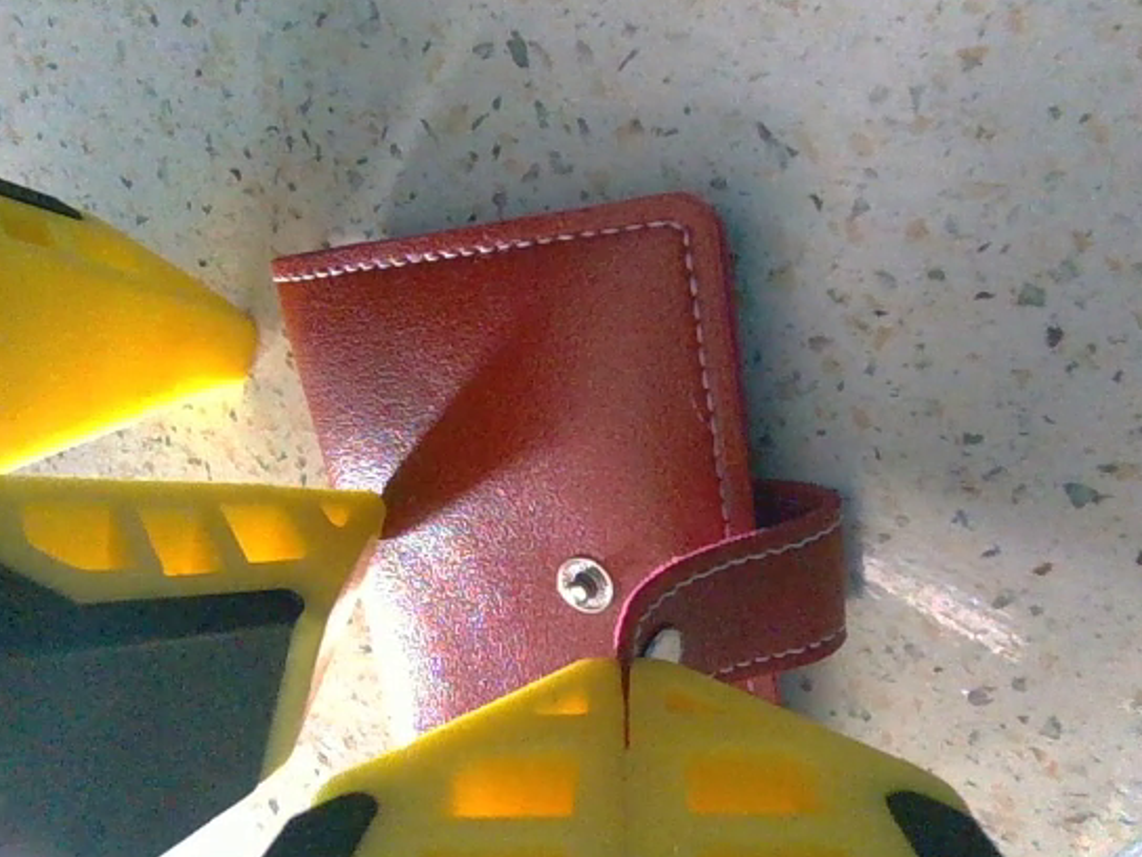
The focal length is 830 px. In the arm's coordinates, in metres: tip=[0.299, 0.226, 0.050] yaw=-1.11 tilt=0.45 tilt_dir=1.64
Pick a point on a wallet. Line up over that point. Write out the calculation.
Wallet: pixel (525, 379)
Spot straight below the gripper: (665, 648)
Offset right in the image ~ -0.024 m
Offset up in the image ~ 0.030 m
Image right, in the arm's axes = (cos(yaw), sin(yaw)) = (cos(-1.11), sin(-1.11)) = (0.445, -0.896)
Image up, in the arm's axes = (-sin(yaw), cos(yaw)) = (0.896, 0.445)
Move = offset right * image right + offset up * image up = -0.024 * (0.445, -0.896) + 0.030 * (0.896, 0.445) = (0.016, 0.035) m
Goal = tip + move = (0.299, 0.226) + (0.016, 0.035) = (0.315, 0.261) m
Distance to move = sqrt(0.016**2 + 0.035**2) = 0.038 m
Lined up before moving (within 0.02 m)? 0.038 >= 0.02, so no
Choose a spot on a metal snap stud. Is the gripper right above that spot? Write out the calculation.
Metal snap stud: pixel (582, 582)
Spot straight below the gripper: (665, 648)
Offset right in the image ~ -0.018 m
Offset up in the image ~ 0.000 m
Image right, in the arm's axes = (cos(yaw), sin(yaw)) = (cos(-1.11), sin(-1.11)) = (0.445, -0.896)
Image up, in the arm's axes = (-sin(yaw), cos(yaw)) = (0.896, 0.445)
Move = offset right * image right + offset up * image up = -0.018 * (0.445, -0.896) + 0.000 * (0.896, 0.445) = (-0.008, 0.016) m
Goal = tip + move = (0.299, 0.226) + (-0.008, 0.016) = (0.291, 0.242) m
Distance to move = sqrt((-0.008)**2 + 0.016**2) = 0.018 m
Lined up (within 0.02 m)? 0.018 < 0.02, so yes
